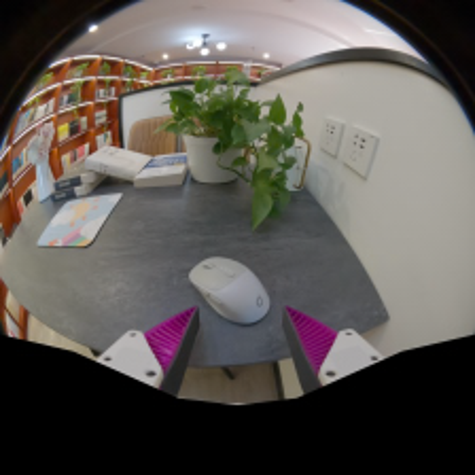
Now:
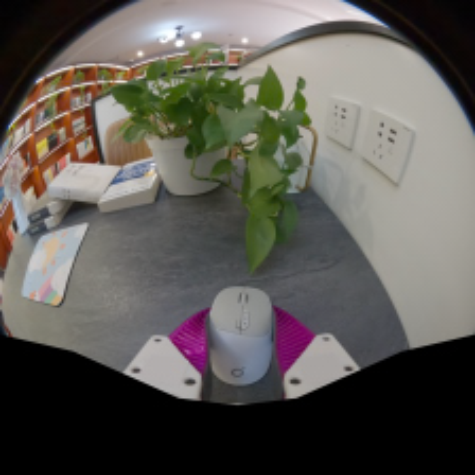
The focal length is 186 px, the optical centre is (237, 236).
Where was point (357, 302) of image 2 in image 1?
[333, 262]
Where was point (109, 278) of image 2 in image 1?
[142, 228]
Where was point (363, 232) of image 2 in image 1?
[342, 218]
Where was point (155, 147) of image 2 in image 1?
[190, 142]
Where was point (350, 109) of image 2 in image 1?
[337, 126]
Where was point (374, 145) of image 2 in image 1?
[350, 151]
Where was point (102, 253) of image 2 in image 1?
[137, 213]
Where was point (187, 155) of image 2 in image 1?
[215, 151]
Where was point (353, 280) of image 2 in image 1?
[330, 248]
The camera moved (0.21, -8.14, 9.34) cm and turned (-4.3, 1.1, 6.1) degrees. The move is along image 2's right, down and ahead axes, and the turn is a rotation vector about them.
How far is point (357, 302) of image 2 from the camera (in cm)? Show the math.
Match in image 1: (333, 262)
Lens distortion: too large to triangulate
Depth by eye ≈ 19.5 cm
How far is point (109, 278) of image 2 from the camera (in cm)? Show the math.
Match in image 1: (142, 228)
Lens distortion: too large to triangulate
Depth by eye ≈ 21.8 cm
